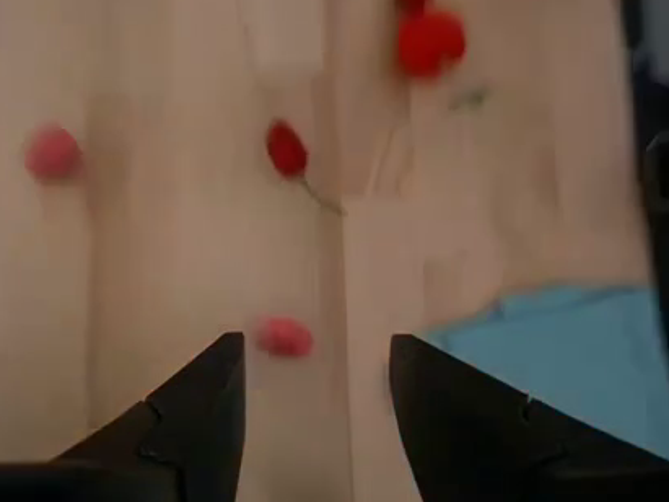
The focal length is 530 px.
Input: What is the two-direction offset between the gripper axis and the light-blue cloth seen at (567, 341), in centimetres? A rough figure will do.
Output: 16 centimetres right; 8 centimetres down.
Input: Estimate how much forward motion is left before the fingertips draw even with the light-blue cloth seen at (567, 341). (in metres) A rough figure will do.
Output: Approx. 0.17 metres.
